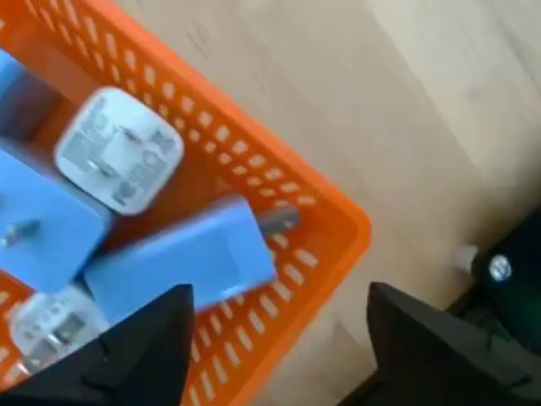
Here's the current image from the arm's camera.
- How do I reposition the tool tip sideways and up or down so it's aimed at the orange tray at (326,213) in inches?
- Right: 0.6 inches, then up: 0.6 inches.
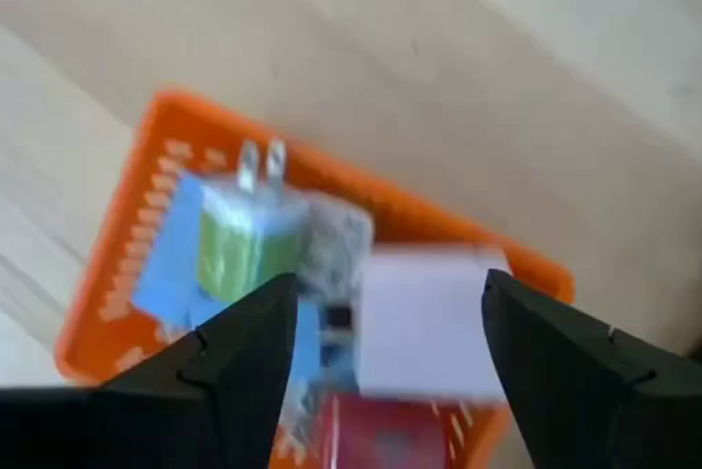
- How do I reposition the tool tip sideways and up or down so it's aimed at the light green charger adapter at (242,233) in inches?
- Left: 1.7 inches, then up: 0.1 inches.
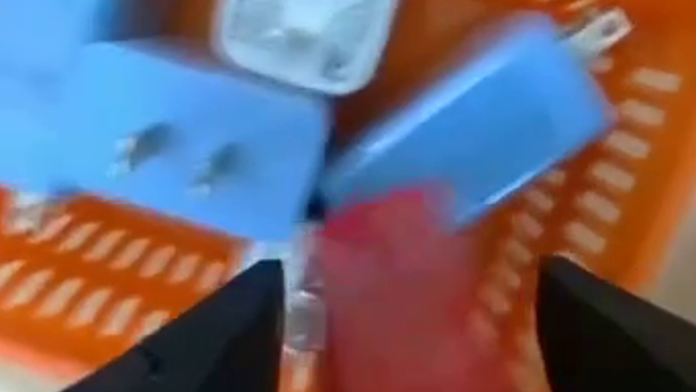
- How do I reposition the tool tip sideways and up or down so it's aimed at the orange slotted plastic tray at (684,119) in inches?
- Right: 1.9 inches, then up: 0.9 inches.
